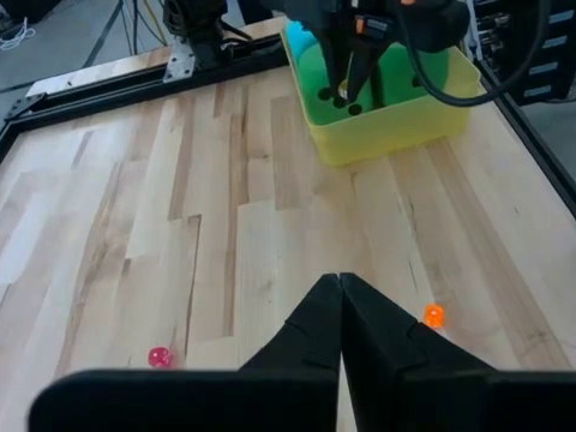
(1) Compute the lateral displacement of the yellow bin at 419,120 from the center of the fingertips. (in inches) A rough figure will do.
Solution: 4 in right.
(2) How far forward is the yellow bin at 419,120, measured from the fingertips along where the gripper points (inches)? A rough figure will do.
Solution: 13 in.
